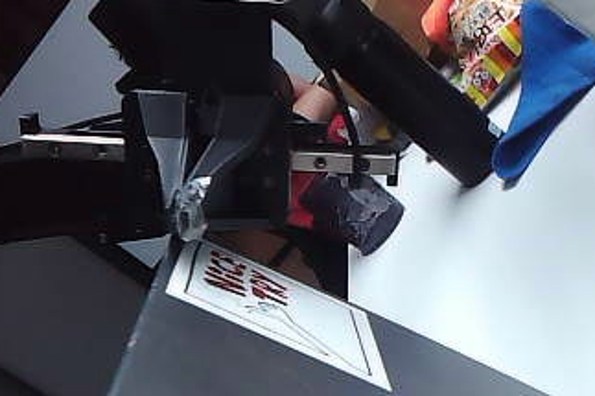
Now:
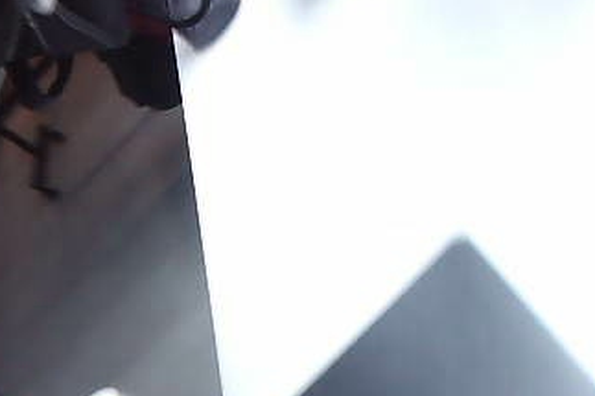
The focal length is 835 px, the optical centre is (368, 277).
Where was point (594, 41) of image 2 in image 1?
out of view
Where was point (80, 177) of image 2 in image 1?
hidden
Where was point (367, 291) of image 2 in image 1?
out of view
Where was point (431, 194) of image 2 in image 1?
[544, 385]
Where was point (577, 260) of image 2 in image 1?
out of view
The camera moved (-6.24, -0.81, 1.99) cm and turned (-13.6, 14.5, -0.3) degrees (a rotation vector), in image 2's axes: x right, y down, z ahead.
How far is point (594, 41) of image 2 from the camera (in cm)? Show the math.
Match in image 1: out of view, so can't triangulate
Depth by eye ≈ 47.0 cm
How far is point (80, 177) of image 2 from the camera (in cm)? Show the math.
Match in image 1: hidden, so can't triangulate
Depth by eye ≈ 314.4 cm
